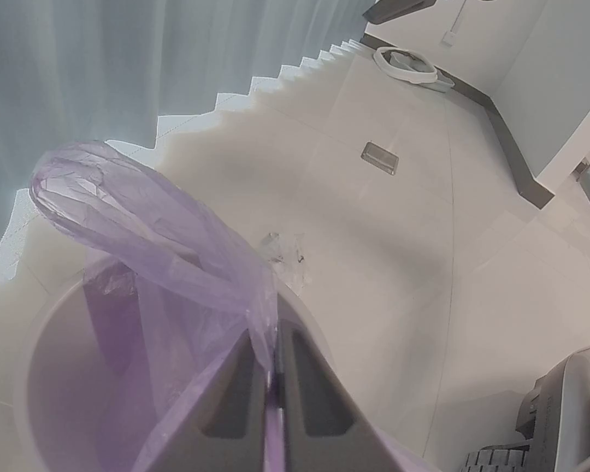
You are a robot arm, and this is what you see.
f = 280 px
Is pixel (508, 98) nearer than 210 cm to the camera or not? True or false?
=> true
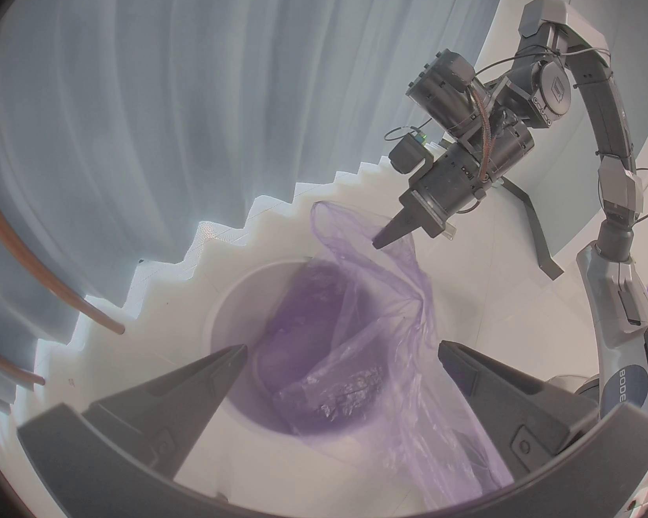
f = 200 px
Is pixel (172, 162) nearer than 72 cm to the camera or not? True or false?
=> true
